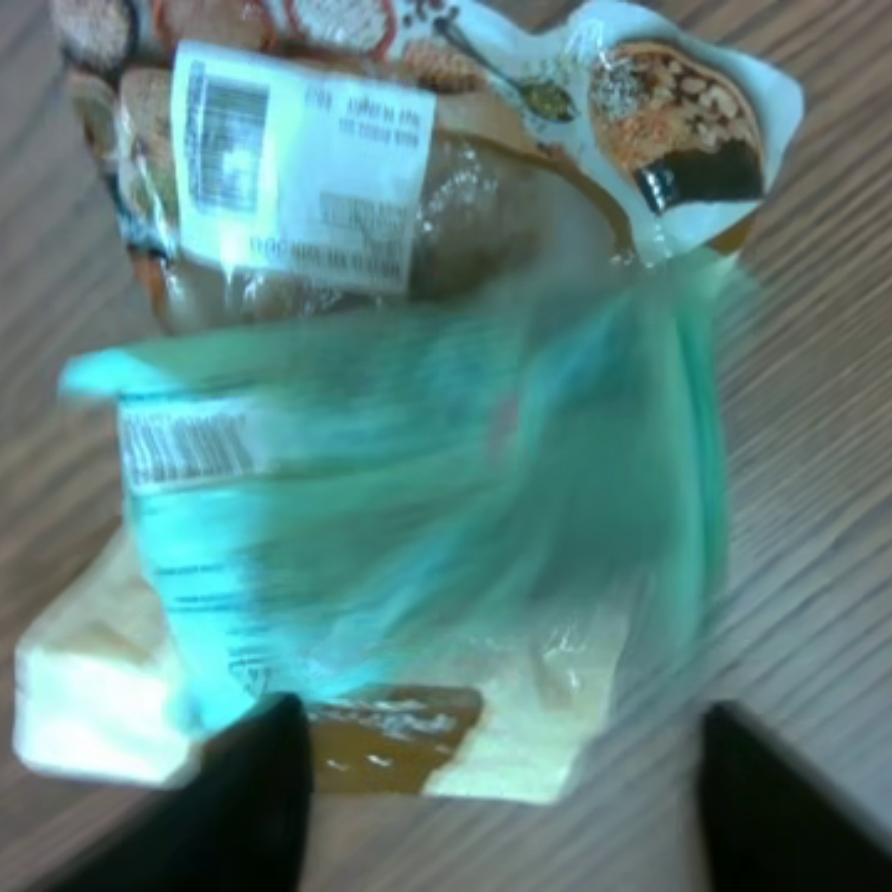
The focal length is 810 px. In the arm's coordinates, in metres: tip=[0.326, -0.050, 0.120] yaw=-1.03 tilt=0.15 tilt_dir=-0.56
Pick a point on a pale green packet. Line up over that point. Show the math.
Pale green packet: at (410, 472)
Going straight down, the gripper lands at: (457, 459)
Offset right in the picture ≈ -0.010 m
Offset up in the picture ≈ -0.002 m
Picture right, in the arm's axes = (cos(yaw), sin(yaw)) = (cos(-1.03), sin(-1.03)) = (0.515, -0.857)
Picture up, in the arm's axes = (-sin(yaw), cos(yaw)) = (0.857, 0.515)
Move = offset right × picture right + offset up × picture up = -0.010 × (0.515, -0.857) + (-0.002) × (0.857, 0.515) = (-0.007, 0.008) m
Target = tip + move = (0.326, -0.050) + (-0.007, 0.008) = (0.319, -0.042) m
Distance to move = √((-0.007)² + 0.008²) = 0.011 m
Lined up to begin with (within 0.02 m)? 0.011 < 0.02, so yes
